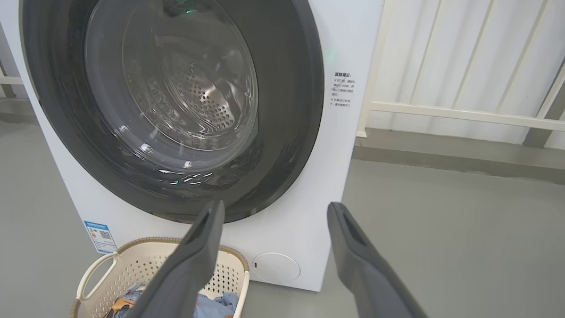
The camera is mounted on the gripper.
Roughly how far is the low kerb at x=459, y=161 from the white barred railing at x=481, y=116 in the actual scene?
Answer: 211mm
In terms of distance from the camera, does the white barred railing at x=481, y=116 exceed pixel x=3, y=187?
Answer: yes
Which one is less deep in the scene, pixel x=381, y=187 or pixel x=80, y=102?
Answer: pixel x=80, y=102
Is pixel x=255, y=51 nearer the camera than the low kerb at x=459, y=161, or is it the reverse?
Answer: pixel x=255, y=51
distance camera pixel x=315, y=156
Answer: 429mm
